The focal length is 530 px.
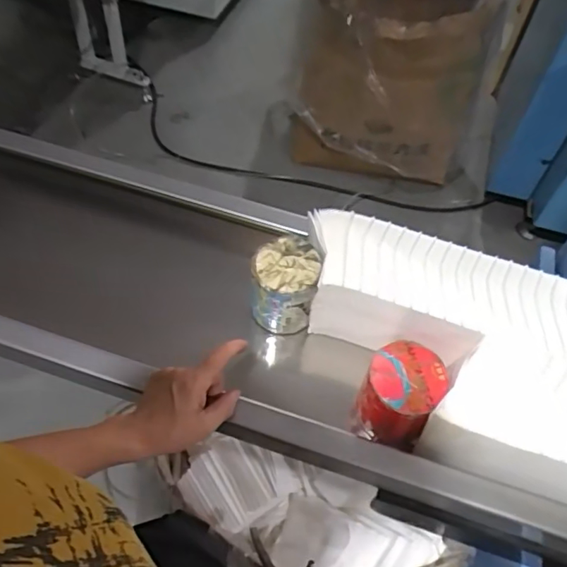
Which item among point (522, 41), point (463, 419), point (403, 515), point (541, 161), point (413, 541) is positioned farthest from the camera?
point (522, 41)

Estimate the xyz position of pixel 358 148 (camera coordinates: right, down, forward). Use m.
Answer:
(0.279, -0.501, 1.962)

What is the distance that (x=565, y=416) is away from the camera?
0.520m

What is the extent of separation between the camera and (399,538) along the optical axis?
2.629ft

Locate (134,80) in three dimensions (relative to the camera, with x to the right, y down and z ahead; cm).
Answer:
(-59.7, -81.1, 211.5)

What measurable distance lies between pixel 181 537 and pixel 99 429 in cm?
12.9

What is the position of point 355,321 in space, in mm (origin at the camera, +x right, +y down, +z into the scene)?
(86, 45, 631)

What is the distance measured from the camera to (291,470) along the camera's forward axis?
85.7 centimetres

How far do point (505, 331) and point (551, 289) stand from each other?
8.5 cm

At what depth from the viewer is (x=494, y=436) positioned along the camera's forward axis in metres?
0.499

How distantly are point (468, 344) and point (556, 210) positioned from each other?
1.352 meters

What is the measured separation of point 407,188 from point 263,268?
1.586 meters

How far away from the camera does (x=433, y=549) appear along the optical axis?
31.62 inches

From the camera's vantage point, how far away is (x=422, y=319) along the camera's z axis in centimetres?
58.0

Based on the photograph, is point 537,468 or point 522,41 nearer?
point 537,468

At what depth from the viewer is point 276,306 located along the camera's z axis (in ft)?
2.044

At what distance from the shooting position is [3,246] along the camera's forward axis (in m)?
0.900

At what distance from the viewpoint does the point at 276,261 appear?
62.4cm

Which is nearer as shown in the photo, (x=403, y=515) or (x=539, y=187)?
(x=403, y=515)

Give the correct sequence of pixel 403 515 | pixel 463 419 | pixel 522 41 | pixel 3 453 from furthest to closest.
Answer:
1. pixel 522 41
2. pixel 403 515
3. pixel 463 419
4. pixel 3 453

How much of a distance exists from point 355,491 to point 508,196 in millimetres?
1472

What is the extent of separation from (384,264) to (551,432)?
23.9 centimetres

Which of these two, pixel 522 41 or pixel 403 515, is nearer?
pixel 403 515
